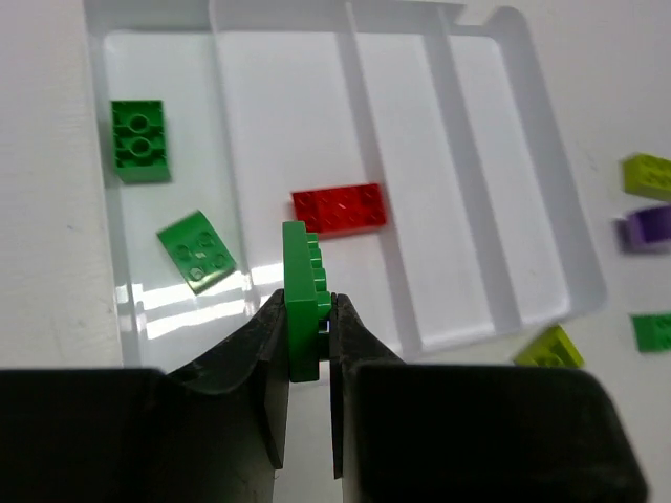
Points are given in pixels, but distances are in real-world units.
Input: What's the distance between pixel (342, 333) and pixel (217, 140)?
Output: 23.3 cm
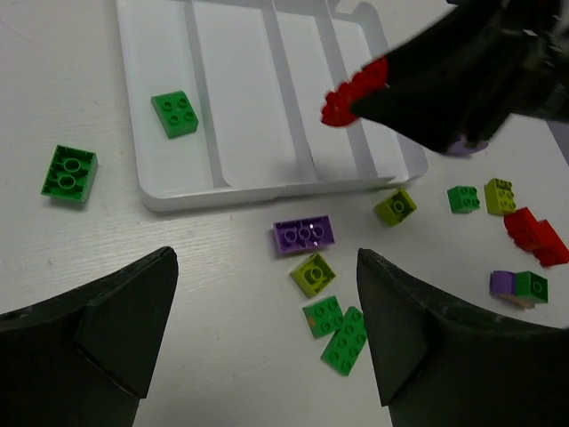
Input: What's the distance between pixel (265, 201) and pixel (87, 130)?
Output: 19.0 cm
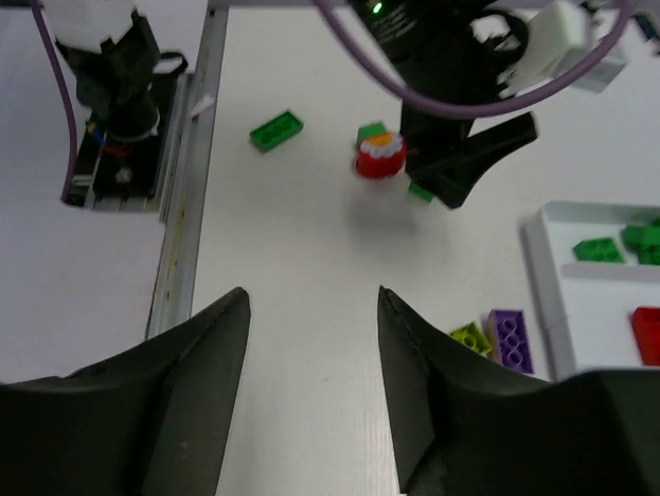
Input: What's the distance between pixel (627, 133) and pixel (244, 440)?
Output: 61.5 cm
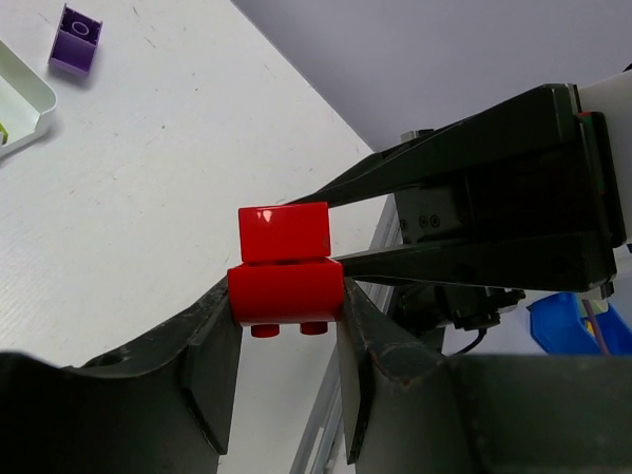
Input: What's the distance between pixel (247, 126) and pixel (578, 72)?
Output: 45.5 cm
